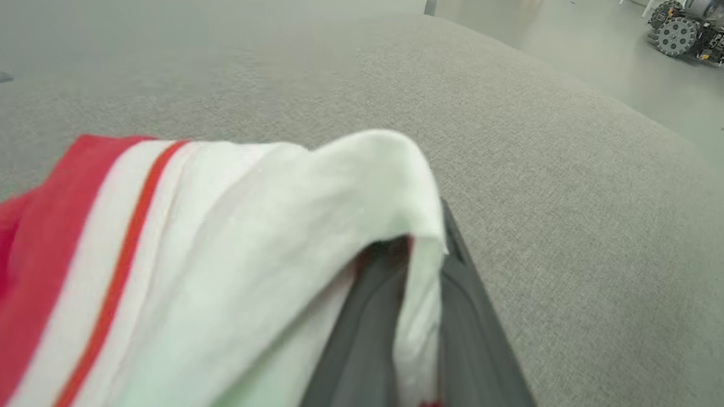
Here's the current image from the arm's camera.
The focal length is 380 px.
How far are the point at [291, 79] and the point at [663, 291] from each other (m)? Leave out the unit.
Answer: 0.314
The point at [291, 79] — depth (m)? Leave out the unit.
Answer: 0.319
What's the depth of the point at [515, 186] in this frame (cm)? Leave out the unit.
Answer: 26.0
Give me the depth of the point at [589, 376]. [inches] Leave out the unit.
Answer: 6.8
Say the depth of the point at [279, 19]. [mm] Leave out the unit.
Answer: 717
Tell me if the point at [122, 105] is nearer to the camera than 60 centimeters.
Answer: yes
